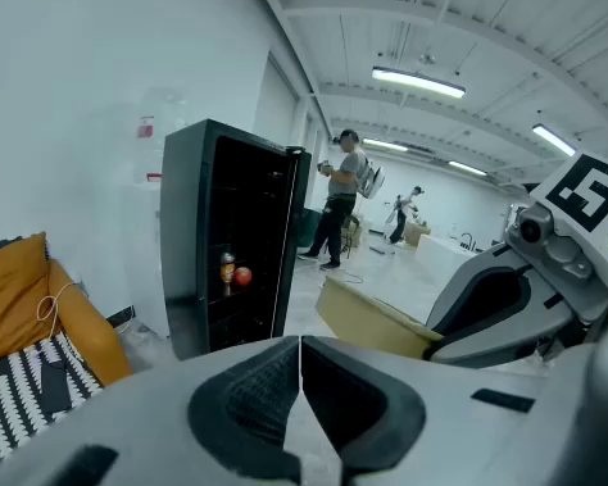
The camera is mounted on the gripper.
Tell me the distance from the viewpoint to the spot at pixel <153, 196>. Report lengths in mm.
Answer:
677 millimetres, roughly.
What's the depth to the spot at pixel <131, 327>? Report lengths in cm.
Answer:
Roughly 86.0 centimetres from the viewpoint.
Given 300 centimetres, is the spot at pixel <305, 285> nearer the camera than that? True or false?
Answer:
true
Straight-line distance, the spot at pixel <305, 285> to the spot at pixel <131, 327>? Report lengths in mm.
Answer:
Around 1525 millimetres, point to point.
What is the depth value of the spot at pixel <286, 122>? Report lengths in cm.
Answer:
Its depth is about 308.2 centimetres.
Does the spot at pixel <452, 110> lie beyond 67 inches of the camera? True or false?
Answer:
true
